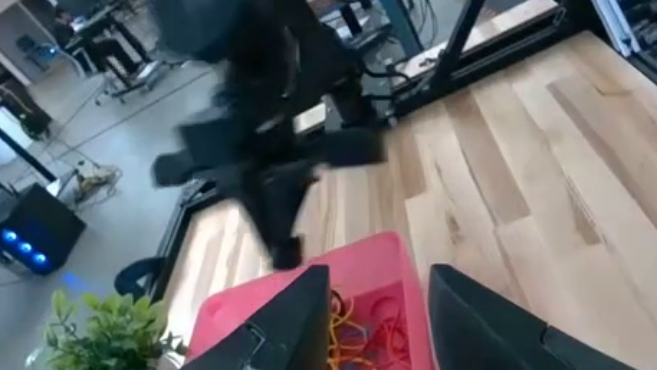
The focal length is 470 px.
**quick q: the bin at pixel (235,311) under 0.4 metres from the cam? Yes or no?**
no

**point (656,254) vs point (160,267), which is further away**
point (160,267)

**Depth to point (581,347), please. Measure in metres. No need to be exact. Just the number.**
0.07

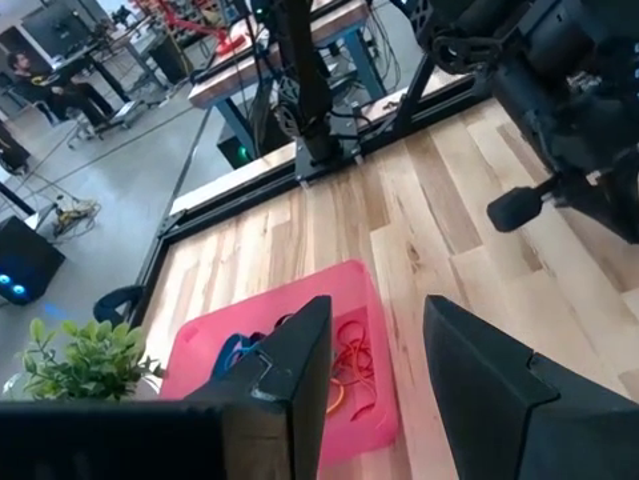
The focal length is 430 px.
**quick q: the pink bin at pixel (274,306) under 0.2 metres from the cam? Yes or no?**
no

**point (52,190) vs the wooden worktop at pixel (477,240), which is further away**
point (52,190)

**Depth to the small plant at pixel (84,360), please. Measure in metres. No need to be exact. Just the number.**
0.47

